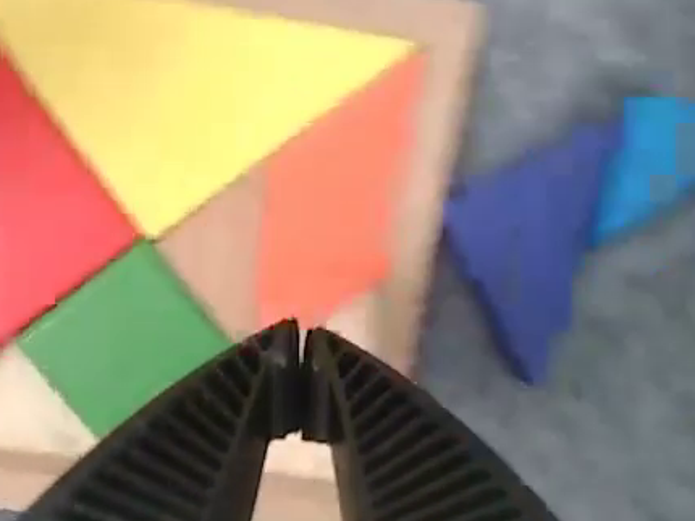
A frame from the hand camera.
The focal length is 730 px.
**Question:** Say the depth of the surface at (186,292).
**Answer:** 0.161 m or so.

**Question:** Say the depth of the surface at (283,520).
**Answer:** 0.173 m or so.

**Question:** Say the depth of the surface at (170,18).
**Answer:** 0.150 m or so.

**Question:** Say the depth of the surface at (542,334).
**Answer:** 0.173 m or so.

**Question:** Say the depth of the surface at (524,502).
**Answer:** 0.089 m or so.

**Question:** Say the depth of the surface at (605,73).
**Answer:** 0.171 m or so.

